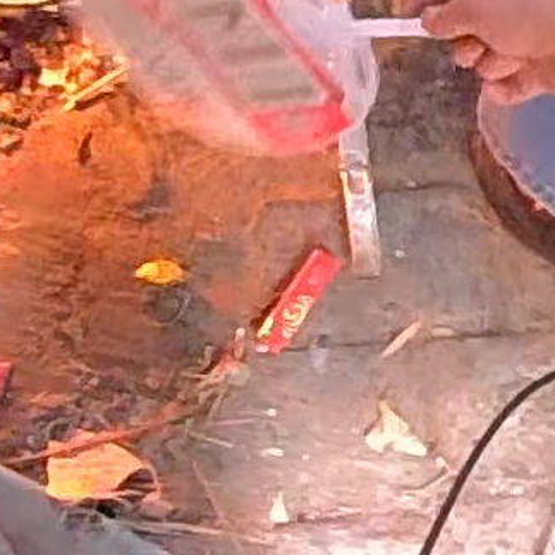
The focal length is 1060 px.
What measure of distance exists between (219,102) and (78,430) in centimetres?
26.1

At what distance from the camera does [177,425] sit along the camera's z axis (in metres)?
0.788

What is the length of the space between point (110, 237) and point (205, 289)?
8.5cm

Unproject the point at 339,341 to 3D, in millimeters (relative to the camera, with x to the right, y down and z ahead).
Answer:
(48, 49, 813)

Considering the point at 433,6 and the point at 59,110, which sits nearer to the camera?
the point at 433,6

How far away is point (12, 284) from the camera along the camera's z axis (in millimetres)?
819

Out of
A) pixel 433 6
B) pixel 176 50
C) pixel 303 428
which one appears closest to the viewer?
pixel 433 6

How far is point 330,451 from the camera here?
2.594ft

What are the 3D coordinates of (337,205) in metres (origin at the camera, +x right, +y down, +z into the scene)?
(0.048, -0.057, 0.837)

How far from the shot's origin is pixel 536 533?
0.769 m

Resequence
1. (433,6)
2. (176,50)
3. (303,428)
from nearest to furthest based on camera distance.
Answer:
(433,6)
(176,50)
(303,428)

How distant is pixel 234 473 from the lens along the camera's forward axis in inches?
30.79

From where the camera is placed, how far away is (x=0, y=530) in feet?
2.410

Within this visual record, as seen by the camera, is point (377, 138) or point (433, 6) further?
point (377, 138)

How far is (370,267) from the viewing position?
82.2 centimetres

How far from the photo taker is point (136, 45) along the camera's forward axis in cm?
72.2

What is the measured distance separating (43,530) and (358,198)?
0.341 m

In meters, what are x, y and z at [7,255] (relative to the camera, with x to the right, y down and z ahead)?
(-0.210, -0.017, 0.827)

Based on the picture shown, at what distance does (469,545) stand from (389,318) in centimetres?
17.8

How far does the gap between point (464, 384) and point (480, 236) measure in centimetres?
12.2

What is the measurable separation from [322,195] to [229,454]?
0.216m

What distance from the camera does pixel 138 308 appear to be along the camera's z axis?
2.671 ft

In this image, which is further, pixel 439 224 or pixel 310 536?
pixel 439 224
